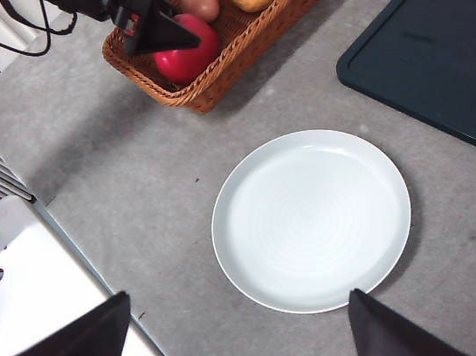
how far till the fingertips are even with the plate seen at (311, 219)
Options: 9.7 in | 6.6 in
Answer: 9.7 in
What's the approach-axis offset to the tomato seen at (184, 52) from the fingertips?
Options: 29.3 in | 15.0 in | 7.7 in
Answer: 15.0 in
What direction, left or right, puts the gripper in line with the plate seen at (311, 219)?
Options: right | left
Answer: right
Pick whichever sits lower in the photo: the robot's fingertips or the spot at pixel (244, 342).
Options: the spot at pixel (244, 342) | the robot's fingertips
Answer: the spot at pixel (244, 342)
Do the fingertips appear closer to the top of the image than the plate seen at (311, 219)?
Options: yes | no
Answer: no
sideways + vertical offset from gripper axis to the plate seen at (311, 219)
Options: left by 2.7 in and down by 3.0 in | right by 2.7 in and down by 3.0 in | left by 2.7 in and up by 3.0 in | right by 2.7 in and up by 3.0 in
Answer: right by 2.7 in and down by 3.0 in
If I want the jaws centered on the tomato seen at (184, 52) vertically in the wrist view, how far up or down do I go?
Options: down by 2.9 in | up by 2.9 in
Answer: up by 2.9 in
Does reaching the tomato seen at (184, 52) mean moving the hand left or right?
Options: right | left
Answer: left
